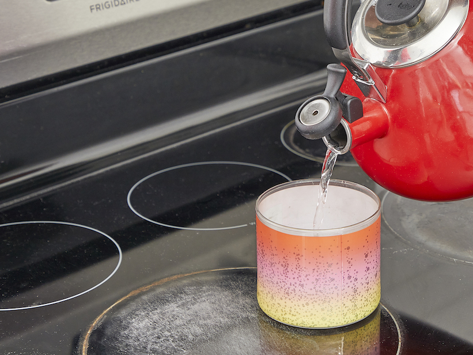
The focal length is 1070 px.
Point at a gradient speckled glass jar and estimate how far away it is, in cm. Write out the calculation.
Location: (318, 254)
Edges: (317, 179), (318, 327)
Size in pixels = √((318 - 317)² + (327 - 179)²) = 148 px
Actual size ≈ 11.4 cm
Depth = focal length · actual size / size in pixels = 1070 · 11.4 / 148 = 82.4 cm
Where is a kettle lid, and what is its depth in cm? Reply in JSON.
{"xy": [409, 18], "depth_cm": 84.9}
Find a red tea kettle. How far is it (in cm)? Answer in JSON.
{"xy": [438, 76], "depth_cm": 83.6}
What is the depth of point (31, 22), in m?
1.02
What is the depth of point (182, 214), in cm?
102.5
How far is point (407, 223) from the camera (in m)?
1.00
